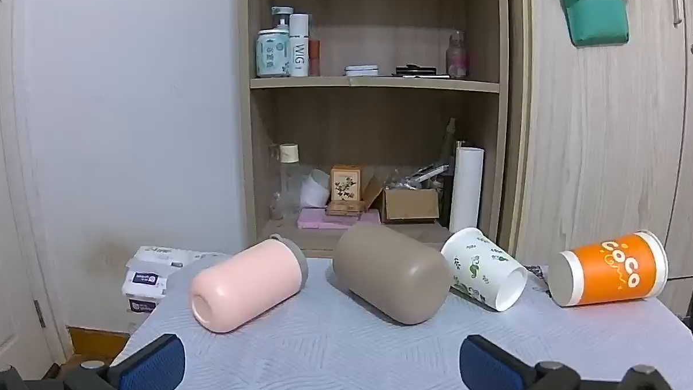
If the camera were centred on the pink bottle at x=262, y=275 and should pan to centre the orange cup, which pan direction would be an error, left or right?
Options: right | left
left
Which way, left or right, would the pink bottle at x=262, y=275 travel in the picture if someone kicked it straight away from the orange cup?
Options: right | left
left
